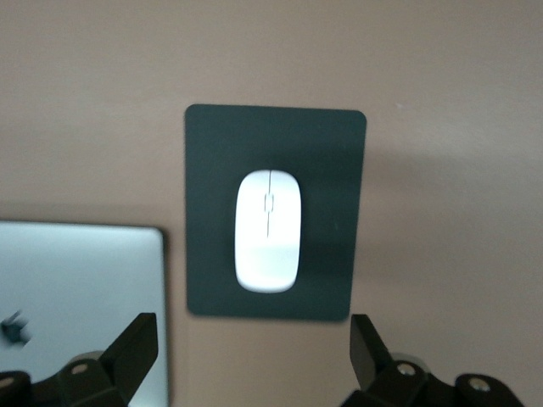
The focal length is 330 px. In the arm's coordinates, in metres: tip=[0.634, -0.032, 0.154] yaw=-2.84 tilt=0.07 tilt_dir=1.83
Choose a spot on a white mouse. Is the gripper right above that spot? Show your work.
White mouse: pixel (268, 230)
Where the gripper would land: (263, 252)
Gap right in the picture: about 0.006 m
Gap up in the picture: about 0.021 m
Picture right, in the arm's axes = (cos(yaw), sin(yaw)) = (cos(-2.84), sin(-2.84)) = (-0.955, -0.297)
Picture up, in the arm's axes = (-sin(yaw), cos(yaw)) = (0.297, -0.955)
Move = gap right * picture right + gap up * picture up = 0.006 * (-0.955, -0.297) + 0.021 * (0.297, -0.955) = (0.001, -0.022) m
Goal = tip + move = (0.634, -0.032) + (0.001, -0.022) = (0.635, -0.054) m
Length of the move = sqrt(0.001^2 + (-0.022)^2) = 0.022 m
Lined up (within 0.02 m)? 0.022 >= 0.02, so no
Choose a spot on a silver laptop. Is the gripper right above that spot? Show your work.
Silver laptop: pixel (77, 272)
Where the gripper would land: (263, 252)
Gap right in the picture: about -0.179 m
Gap up in the picture: about -0.020 m
Picture right, in the arm's axes = (cos(yaw), sin(yaw)) = (cos(-2.84), sin(-2.84)) = (-0.955, -0.297)
Picture up, in the arm's axes = (-sin(yaw), cos(yaw)) = (0.297, -0.955)
Move = gap right * picture right + gap up * picture up = -0.179 * (-0.955, -0.297) + (-0.020) * (0.297, -0.955) = (0.165, 0.072) m
Goal = tip + move = (0.634, -0.032) + (0.165, 0.072) = (0.799, 0.040) m
Length of the move = sqrt(0.165^2 + 0.072^2) = 0.180 m
Lined up (within 0.02 m)? 0.180 >= 0.02, so no
